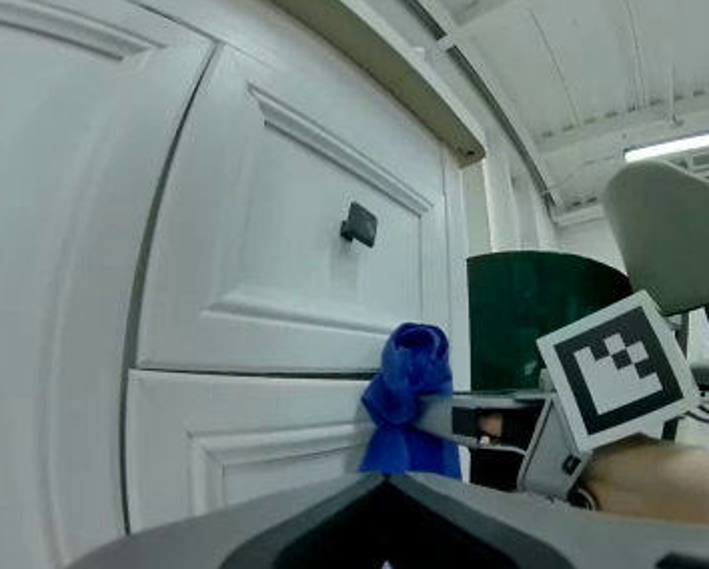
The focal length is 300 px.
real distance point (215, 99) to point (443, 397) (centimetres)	25.5
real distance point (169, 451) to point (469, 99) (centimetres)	302.4
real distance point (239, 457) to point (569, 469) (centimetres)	18.1
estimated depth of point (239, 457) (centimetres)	14.9
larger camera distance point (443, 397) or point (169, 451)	point (443, 397)
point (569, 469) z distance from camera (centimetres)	11.4
